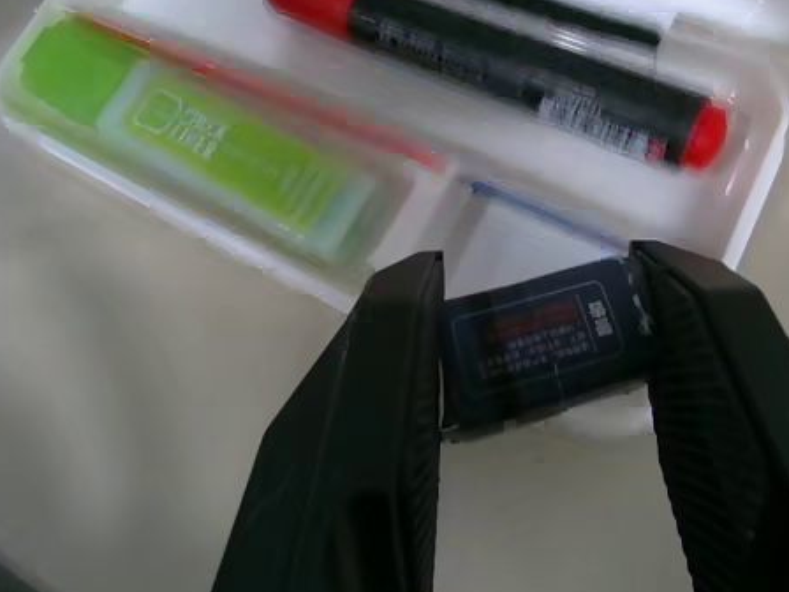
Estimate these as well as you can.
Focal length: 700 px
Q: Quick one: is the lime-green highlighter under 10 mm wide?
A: Nope.
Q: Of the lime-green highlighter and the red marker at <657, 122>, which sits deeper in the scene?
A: The lime-green highlighter.
